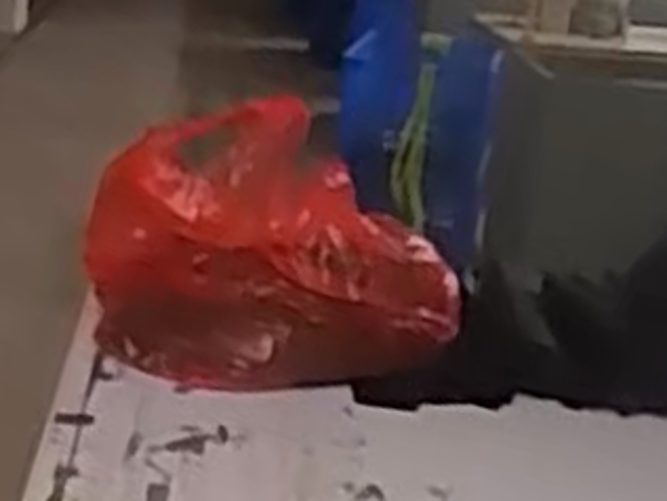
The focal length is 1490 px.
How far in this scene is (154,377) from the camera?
1299mm

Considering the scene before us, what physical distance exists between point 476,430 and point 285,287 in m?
0.21

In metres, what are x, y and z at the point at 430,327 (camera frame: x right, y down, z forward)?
(0.086, 0.068, 1.329)

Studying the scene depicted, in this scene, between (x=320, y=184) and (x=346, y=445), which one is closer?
(x=346, y=445)

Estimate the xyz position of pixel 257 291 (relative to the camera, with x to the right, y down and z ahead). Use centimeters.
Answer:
(-6.7, 3.6, 130.9)

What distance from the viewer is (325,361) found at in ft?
4.25

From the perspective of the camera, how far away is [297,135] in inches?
55.33

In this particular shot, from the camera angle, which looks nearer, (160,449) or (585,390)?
(160,449)

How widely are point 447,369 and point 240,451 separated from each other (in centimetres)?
23.2

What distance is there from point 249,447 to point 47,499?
177mm

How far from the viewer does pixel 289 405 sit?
1.26 metres

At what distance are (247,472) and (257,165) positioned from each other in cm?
35.3

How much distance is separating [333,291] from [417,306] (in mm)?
82

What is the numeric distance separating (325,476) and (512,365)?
0.896ft

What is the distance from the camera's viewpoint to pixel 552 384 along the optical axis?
4.383ft

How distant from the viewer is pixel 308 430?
1213 mm

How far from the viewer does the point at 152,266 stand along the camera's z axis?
53.77 inches

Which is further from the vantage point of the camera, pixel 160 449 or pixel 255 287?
pixel 255 287

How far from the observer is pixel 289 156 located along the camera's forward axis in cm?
138.1

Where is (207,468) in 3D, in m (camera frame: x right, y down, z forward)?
(-0.097, 0.167, 1.140)

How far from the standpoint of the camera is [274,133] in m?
1.40
